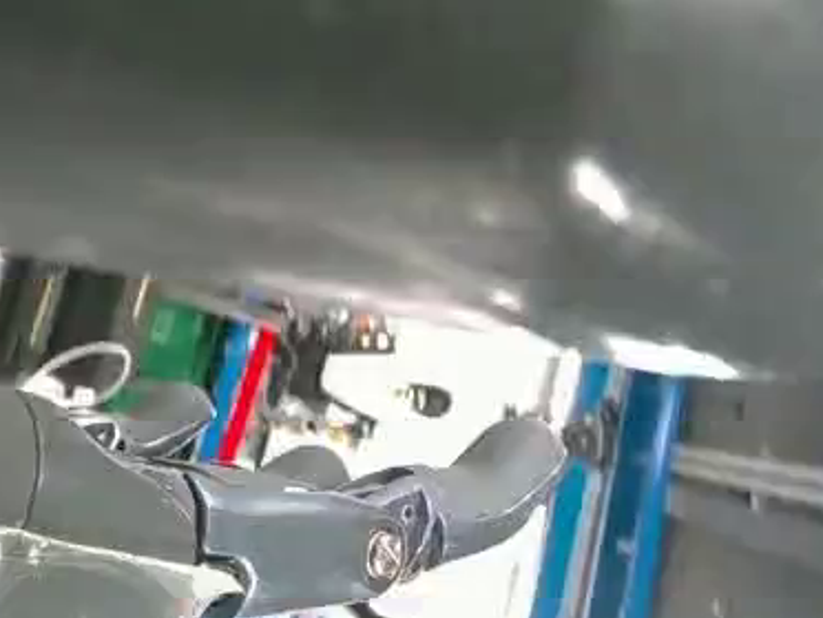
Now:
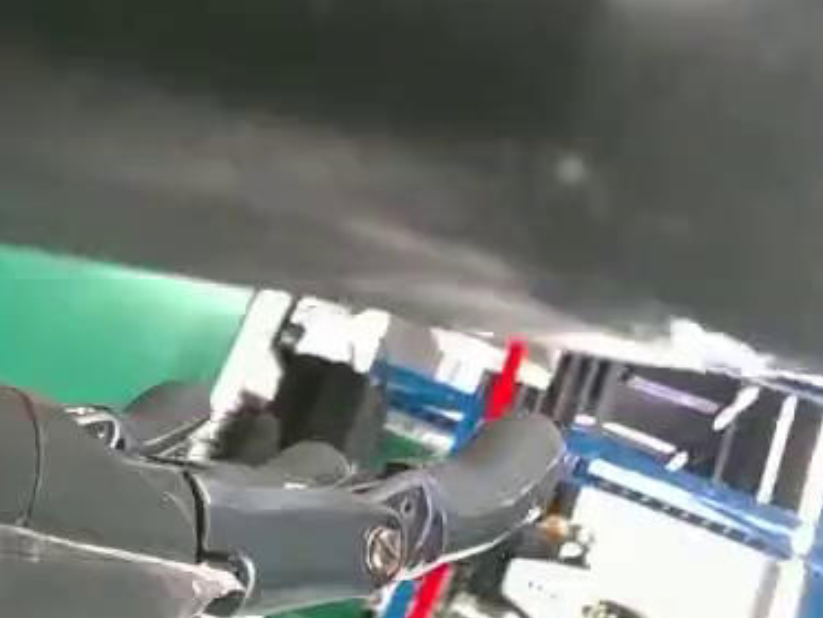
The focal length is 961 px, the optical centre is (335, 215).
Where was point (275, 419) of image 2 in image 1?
hidden
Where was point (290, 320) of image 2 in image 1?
hidden
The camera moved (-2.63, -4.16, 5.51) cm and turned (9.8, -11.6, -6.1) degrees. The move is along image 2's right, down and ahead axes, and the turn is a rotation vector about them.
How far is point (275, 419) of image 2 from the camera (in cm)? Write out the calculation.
Match in image 1: hidden, so can't triangulate
Estimated depth: about 101.8 cm
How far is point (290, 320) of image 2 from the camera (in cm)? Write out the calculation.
Match in image 1: hidden, so can't triangulate
Estimated depth: about 105.8 cm
